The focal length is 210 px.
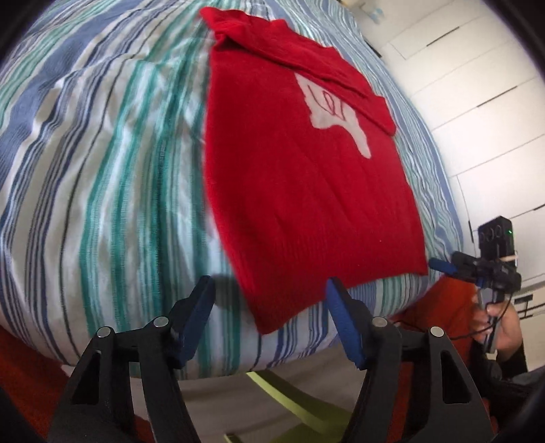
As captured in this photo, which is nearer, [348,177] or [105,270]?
[105,270]

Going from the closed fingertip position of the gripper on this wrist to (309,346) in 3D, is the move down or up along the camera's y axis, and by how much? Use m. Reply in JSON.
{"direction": "down", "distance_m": 0.065}

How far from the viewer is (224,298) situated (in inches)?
4.69

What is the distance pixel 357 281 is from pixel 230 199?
139mm

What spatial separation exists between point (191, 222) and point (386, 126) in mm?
428

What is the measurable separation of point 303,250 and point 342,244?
4.9 cm

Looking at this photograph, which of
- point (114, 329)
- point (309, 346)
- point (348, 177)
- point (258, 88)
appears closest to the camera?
point (114, 329)

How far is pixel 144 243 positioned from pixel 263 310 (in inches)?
3.28

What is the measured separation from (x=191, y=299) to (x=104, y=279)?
2.15 inches

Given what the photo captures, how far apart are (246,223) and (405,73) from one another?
2077 mm

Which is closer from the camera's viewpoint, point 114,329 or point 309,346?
point 114,329

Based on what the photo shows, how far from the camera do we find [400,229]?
259 millimetres

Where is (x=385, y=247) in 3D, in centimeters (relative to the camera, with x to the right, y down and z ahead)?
(13.9, 2.5, 22.5)

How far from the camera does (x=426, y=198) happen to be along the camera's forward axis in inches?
16.98

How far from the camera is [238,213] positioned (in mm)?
135

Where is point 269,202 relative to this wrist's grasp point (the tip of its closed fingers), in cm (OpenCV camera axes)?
(-0.1, -5.3, 2.3)

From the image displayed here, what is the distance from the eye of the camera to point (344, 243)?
184mm

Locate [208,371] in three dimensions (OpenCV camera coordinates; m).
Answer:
(-0.043, 0.099, 0.113)

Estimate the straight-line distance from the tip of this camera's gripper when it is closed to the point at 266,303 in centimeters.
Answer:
1.5

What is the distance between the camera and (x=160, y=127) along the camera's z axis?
128mm

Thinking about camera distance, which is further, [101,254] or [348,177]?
[348,177]

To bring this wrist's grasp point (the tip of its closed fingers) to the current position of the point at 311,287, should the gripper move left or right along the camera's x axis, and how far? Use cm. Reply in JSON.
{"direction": "right", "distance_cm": 3.1}

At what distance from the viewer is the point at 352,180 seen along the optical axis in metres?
0.228

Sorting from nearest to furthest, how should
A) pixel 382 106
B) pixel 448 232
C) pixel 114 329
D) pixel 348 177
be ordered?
pixel 114 329 → pixel 348 177 → pixel 382 106 → pixel 448 232

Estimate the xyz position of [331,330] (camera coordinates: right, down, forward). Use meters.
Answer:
(0.053, 0.090, 0.161)

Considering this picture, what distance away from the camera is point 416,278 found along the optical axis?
0.852 feet

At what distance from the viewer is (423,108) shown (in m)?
1.098
